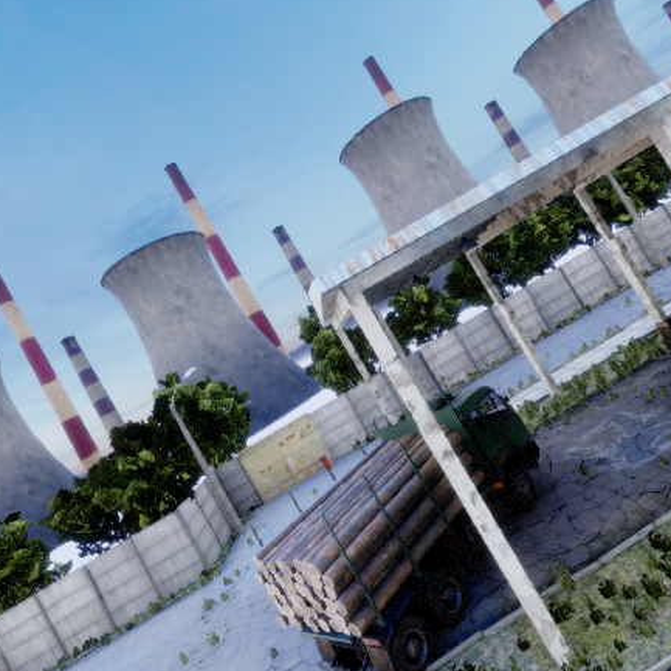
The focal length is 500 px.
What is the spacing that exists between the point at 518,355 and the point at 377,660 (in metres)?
27.1

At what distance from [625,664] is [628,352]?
1682 centimetres

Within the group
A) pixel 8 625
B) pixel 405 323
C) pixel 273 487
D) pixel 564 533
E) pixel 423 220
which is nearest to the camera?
pixel 423 220

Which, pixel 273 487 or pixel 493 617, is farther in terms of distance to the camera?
pixel 273 487

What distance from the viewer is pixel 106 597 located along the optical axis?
2663 centimetres

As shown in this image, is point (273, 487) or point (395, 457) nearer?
point (395, 457)

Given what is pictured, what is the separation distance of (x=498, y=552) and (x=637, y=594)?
3.19m

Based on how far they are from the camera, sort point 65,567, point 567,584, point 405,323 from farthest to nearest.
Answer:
point 405,323
point 65,567
point 567,584

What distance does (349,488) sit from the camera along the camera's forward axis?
13590mm

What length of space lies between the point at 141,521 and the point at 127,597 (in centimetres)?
368

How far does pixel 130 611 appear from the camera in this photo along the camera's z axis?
87.1 feet

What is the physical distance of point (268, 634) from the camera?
16792mm

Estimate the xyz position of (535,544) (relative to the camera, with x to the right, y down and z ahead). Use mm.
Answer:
(5220, 5421, 13193)

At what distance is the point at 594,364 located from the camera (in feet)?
74.7

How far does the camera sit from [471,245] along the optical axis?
12.2 m

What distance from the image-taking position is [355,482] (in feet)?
45.2

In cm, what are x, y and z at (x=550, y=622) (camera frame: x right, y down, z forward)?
(387, 512, 914)

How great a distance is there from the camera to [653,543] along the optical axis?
10.6 m

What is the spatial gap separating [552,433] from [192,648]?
15754 millimetres

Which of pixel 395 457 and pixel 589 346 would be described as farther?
pixel 589 346

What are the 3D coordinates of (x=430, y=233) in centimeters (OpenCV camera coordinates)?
(172, -187, 891)

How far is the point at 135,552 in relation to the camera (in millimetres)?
26788

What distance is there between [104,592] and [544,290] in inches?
1313
